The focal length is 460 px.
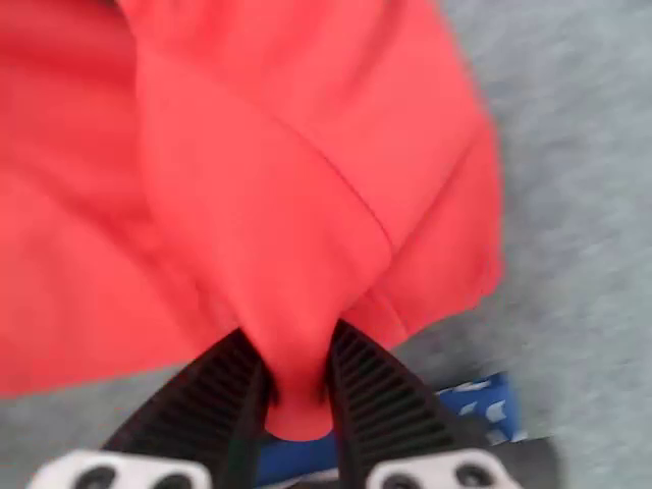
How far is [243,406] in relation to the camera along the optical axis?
3.65 inches

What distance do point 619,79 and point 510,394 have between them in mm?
163

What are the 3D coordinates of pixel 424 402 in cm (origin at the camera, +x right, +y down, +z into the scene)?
(1.8, 3.2, 9.3)

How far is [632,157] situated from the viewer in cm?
23.3

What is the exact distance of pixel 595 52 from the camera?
0.211 m

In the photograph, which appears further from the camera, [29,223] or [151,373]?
[151,373]

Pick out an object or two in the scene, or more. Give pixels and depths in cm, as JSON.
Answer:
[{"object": "blue cloth", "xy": [479, 409], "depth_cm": 23.4}]

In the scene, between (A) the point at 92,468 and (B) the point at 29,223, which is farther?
(B) the point at 29,223

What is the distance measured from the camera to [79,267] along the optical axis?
0.608ft

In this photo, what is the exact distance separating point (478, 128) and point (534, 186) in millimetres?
50

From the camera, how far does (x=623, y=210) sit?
0.243 m

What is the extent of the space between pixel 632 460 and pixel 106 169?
368 mm

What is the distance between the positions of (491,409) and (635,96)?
16.9 cm

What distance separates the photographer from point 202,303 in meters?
0.202

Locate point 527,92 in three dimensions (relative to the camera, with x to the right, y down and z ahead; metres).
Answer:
(0.087, -0.070, 0.211)

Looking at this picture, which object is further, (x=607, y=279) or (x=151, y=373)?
(x=607, y=279)

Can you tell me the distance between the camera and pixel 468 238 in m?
0.213

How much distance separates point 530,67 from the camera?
0.207m
